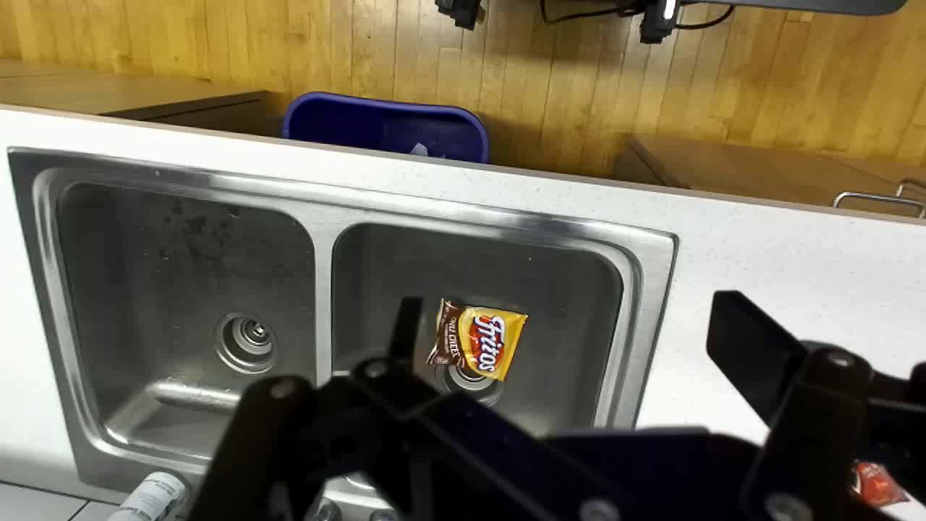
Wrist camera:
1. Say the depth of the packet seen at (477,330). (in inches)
Estimated at 31.8 inches.
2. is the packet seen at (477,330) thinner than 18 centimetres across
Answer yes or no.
Yes.
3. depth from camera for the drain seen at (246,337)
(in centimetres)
Close to 90.5 centimetres.
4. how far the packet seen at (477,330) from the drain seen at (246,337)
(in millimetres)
The distance is about 407 millimetres.
